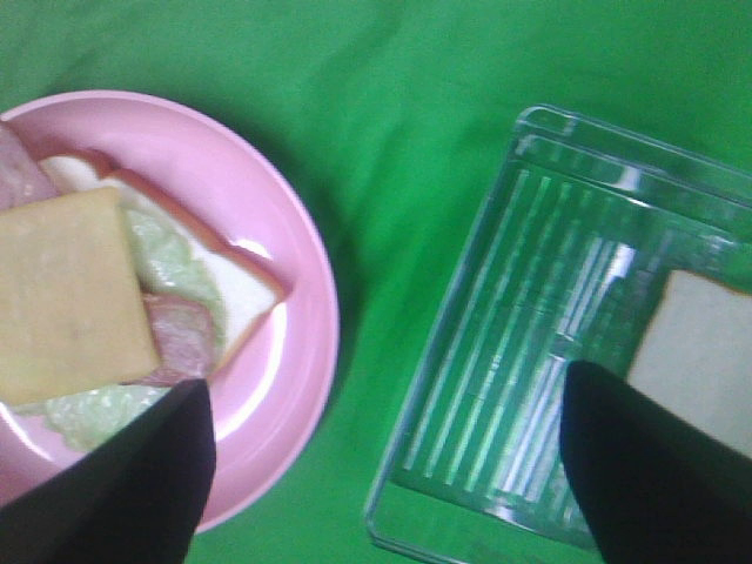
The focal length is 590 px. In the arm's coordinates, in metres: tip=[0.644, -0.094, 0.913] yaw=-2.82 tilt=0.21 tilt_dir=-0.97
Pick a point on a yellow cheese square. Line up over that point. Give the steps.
Yellow cheese square: pixel (74, 323)
Where the gripper would land: (387, 267)
Offset right in the image ≈ -0.138 m
Offset up in the image ≈ -0.022 m
Image right, in the arm's axes = (cos(yaw), sin(yaw)) = (cos(-2.82), sin(-2.82)) = (-0.949, -0.316)
Image up, in the arm's axes = (-sin(yaw), cos(yaw)) = (0.316, -0.949)
Move = offset right · image right + offset up · image up = -0.138 · (-0.949, -0.316) + (-0.022) · (0.316, -0.949) = (0.124, 0.064) m
New position = tip + move = (0.644, -0.094) + (0.124, 0.064) = (0.768, -0.030) m
Distance to move = √(0.124² + 0.064²) = 0.140 m
Lined up to begin with (within 0.02 m)? 0.140 ≥ 0.02, so no
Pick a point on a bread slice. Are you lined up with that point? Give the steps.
Bread slice: pixel (249, 290)
Where the gripper would land: (387, 267)
Offset right in the image ≈ -0.063 m
Offset up in the image ≈ -0.009 m
Image right, in the arm's axes = (cos(yaw), sin(yaw)) = (cos(-2.82), sin(-2.82)) = (-0.949, -0.316)
Image up, in the arm's axes = (-sin(yaw), cos(yaw)) = (0.316, -0.949)
Move = offset right · image right + offset up · image up = -0.063 · (-0.949, -0.316) + (-0.009) · (0.316, -0.949) = (0.057, 0.028) m
New position = tip + move = (0.644, -0.094) + (0.057, 0.028) = (0.701, -0.066) m
Distance to move = √(0.057² + 0.028²) = 0.064 m
Lined up (within 0.02 m)? 0.064 ≥ 0.02, so no
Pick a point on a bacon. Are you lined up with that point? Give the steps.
Bacon: pixel (25, 185)
Where the gripper would land: (387, 267)
Offset right in the image ≈ -0.158 m
Offset up in the image ≈ 0.039 m
Image right, in the arm's axes = (cos(yaw), sin(yaw)) = (cos(-2.82), sin(-2.82)) = (-0.949, -0.316)
Image up, in the arm's axes = (-sin(yaw), cos(yaw)) = (0.316, -0.949)
Move = offset right · image right + offset up · image up = -0.158 · (-0.949, -0.316) + 0.039 · (0.316, -0.949) = (0.162, 0.013) m
New position = tip + move = (0.644, -0.094) + (0.162, 0.013) = (0.806, -0.081) m
Distance to move = √(0.162² + 0.013²) = 0.163 m
Lined up (within 0.02 m)? 0.163 ≥ 0.02, so no
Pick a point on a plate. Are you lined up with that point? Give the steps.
Plate: pixel (270, 394)
Where the gripper would land: (387, 267)
Offset right in the image ≈ -0.057 m
Offset up in the image ≈ -0.063 m
Image right, in the arm's axes = (cos(yaw), sin(yaw)) = (cos(-2.82), sin(-2.82)) = (-0.949, -0.316)
Image up, in the arm's axes = (-sin(yaw), cos(yaw)) = (0.316, -0.949)
Move = offset right · image right + offset up · image up = -0.057 · (-0.949, -0.316) + (-0.063) · (0.316, -0.949) = (0.034, 0.078) m
New position = tip + move = (0.644, -0.094) + (0.034, 0.078) = (0.678, -0.016) m
Distance to move = √(0.034² + 0.078²) = 0.085 m
Lined up (within 0.02 m)? 0.085 ≥ 0.02, so no
